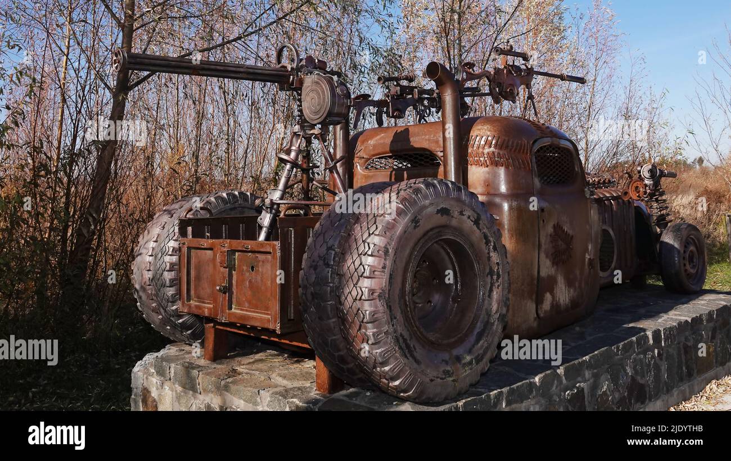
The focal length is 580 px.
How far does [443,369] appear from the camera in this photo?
9.68 ft

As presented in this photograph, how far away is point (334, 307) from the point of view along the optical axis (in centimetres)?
276

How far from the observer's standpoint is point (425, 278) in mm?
3314

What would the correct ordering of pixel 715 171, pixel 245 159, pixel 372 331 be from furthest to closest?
pixel 715 171 > pixel 245 159 > pixel 372 331

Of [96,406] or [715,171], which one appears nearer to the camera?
[96,406]

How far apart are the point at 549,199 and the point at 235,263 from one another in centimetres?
229

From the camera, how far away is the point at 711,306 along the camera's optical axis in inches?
231

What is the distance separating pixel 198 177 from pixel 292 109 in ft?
5.81

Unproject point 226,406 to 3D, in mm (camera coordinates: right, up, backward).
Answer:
(-825, -1042, -3461)

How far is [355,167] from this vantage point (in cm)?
452

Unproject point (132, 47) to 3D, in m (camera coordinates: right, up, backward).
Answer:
(-2.75, 2.16, -6.89)

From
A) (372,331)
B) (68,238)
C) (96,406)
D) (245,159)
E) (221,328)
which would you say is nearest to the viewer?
(372,331)

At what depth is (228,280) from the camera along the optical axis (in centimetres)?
330

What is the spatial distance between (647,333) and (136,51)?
21.1 ft

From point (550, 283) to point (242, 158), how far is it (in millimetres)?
4775

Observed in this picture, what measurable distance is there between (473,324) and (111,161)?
470cm

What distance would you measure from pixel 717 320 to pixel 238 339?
15.5ft

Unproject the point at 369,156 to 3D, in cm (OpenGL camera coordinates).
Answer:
(3, 56, -442)

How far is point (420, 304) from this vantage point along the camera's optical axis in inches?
129

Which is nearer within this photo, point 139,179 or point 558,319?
point 558,319

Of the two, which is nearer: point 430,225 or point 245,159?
point 430,225

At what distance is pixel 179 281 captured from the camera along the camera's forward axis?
372cm
